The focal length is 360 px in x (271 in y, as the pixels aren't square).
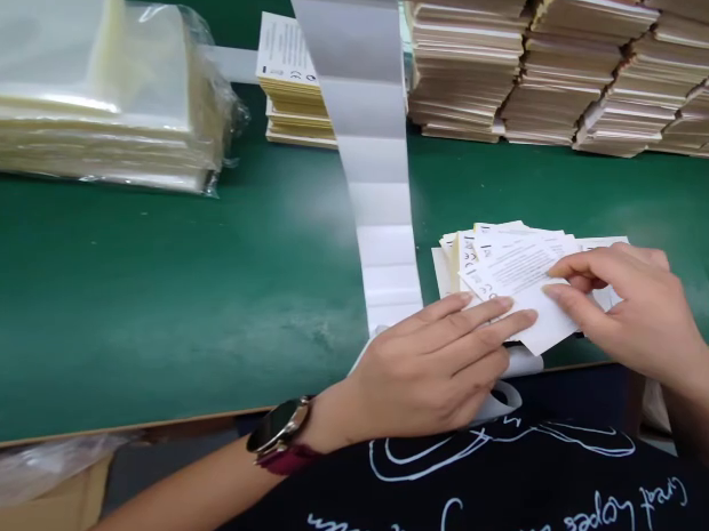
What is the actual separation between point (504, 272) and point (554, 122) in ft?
0.738

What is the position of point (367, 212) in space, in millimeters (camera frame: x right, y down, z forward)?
(11, -53, 297)

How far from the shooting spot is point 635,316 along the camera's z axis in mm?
157

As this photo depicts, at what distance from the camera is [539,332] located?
0.680ft

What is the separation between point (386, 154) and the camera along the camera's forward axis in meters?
0.258

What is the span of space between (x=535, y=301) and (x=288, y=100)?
246 millimetres

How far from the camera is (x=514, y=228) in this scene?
0.279 metres

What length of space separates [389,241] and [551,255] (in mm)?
129

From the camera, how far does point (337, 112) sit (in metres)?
0.232

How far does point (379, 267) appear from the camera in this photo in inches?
11.90

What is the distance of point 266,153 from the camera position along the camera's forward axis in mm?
351

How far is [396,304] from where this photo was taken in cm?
29.4

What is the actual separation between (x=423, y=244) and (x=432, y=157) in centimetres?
11.3

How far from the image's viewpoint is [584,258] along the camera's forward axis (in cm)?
18.5

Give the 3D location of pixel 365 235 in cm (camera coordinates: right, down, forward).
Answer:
(1.0, -3.1, 30.4)

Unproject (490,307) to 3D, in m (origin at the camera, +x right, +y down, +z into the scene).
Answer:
(0.078, 0.033, 0.204)
